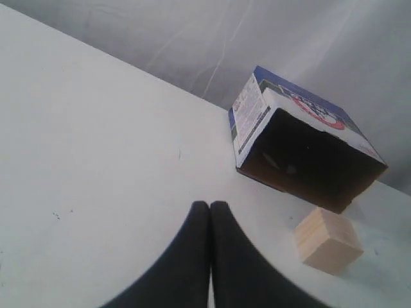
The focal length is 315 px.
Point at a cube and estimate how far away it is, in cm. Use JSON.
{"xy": [327, 241], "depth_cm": 42.2}
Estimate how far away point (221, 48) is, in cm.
75.0
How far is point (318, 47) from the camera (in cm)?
74.5
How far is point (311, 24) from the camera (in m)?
0.720
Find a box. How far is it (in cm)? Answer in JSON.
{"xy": [302, 154], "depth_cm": 56.5}
